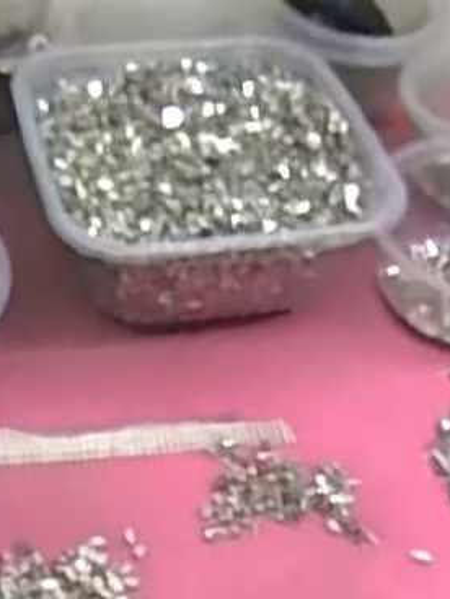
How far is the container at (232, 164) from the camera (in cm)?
58.5
